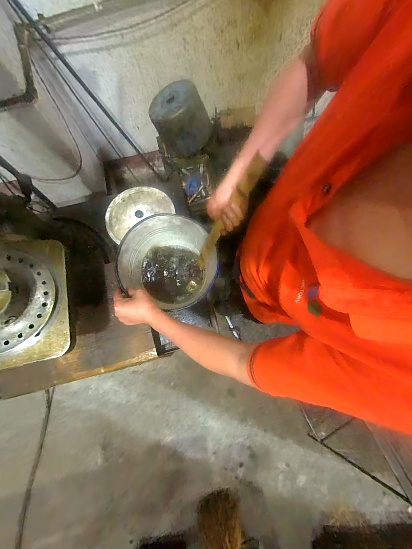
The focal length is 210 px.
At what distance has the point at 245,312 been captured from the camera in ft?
2.447

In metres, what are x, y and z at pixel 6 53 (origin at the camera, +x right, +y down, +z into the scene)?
(-0.595, -0.660, 0.625)

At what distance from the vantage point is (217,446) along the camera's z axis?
1239mm

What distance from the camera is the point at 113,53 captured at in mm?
874

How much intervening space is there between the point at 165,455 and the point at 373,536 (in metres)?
1.208

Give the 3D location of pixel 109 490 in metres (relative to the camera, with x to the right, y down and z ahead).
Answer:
(-0.539, 1.209, 1.172)

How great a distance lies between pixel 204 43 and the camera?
0.948 m

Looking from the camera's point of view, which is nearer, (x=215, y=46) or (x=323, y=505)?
(x=215, y=46)

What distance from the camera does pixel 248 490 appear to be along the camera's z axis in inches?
47.85

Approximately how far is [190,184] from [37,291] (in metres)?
0.784

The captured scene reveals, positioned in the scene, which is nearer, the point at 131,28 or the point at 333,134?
the point at 333,134

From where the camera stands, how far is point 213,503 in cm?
119.1

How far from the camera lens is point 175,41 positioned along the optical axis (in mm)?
904

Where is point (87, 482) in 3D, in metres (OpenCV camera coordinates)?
(-0.676, 1.188, 1.197)

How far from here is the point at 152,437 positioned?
4.068ft

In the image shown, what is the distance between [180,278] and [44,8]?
102.5 centimetres

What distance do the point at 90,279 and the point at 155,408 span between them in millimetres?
989

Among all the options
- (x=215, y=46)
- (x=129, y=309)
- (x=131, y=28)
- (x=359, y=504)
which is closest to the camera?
(x=129, y=309)

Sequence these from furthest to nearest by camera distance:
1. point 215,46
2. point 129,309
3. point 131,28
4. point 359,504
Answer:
point 359,504
point 215,46
point 131,28
point 129,309

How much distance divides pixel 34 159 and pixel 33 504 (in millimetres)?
1845

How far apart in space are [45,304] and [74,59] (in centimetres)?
103.0

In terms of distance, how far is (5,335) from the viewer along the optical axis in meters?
0.417

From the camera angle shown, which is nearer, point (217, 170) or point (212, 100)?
point (217, 170)
